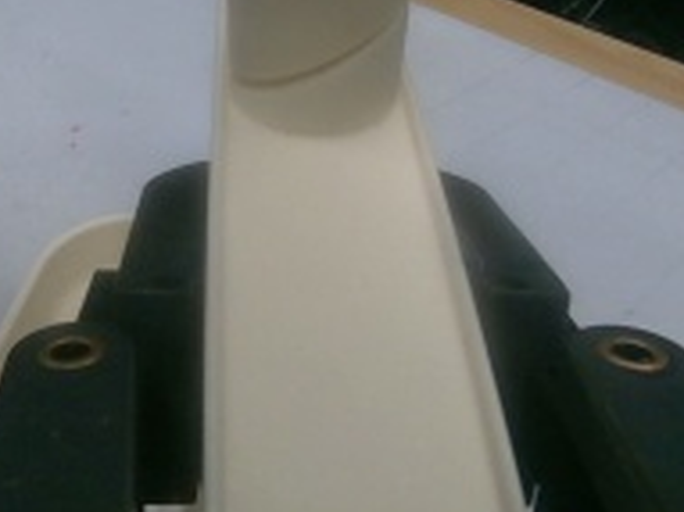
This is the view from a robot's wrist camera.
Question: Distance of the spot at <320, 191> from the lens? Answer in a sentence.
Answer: The distance from the camera to the spot at <320, 191> is 9.2 centimetres.

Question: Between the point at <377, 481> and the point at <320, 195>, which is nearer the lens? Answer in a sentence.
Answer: From the camera's viewpoint, the closer of the point at <320, 195> and the point at <377, 481> is the point at <377, 481>.

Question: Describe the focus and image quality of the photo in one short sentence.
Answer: The photo is soft and somewhat blurry, with little fine detail.

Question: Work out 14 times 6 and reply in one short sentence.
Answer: 14 times 6 is 84.

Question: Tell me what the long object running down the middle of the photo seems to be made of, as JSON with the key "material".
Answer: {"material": "plastic"}

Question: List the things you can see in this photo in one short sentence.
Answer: There is a long cream object with a rounded end, dark gripper parts with metal-ringed holes, a curved cream edge, a pale surface and a light brown strip.

